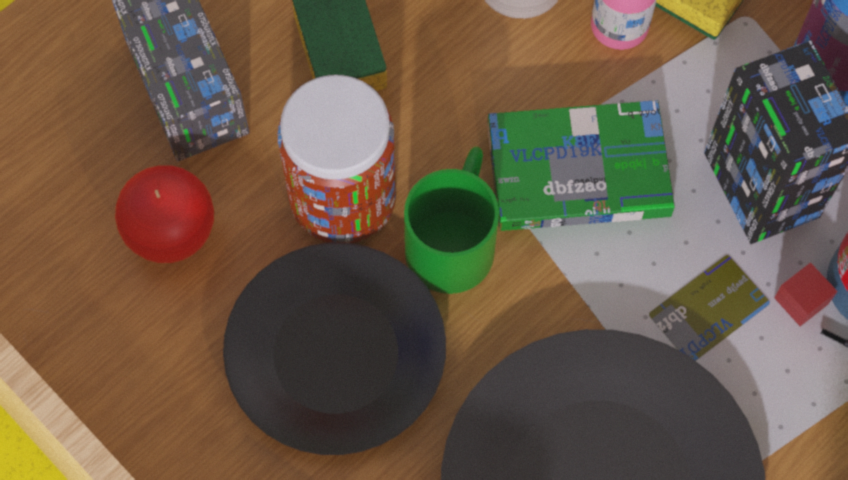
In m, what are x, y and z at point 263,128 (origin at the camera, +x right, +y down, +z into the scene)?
(-0.136, -0.094, 1.436)

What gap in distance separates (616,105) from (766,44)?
153mm

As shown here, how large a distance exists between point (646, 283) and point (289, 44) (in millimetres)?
370

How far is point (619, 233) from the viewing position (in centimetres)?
139.9

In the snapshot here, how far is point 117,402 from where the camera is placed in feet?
4.420

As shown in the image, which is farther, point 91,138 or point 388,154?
point 91,138

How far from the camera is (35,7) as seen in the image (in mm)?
1478

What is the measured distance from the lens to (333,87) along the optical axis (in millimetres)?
1290

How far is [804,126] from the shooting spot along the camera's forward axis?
1263mm

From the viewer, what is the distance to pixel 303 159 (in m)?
1.268

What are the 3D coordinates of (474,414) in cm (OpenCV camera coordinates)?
(3.9, 13.6, 132.2)

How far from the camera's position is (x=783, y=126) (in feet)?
4.145

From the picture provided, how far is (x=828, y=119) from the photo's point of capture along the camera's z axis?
126.5 cm

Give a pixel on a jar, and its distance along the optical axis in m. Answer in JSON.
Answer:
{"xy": [338, 159], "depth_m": 1.268}

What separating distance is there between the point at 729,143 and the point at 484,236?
211 mm

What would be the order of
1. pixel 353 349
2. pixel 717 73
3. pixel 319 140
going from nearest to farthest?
1. pixel 319 140
2. pixel 353 349
3. pixel 717 73

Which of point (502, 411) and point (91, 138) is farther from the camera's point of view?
point (91, 138)

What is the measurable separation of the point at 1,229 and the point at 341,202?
30.0 centimetres
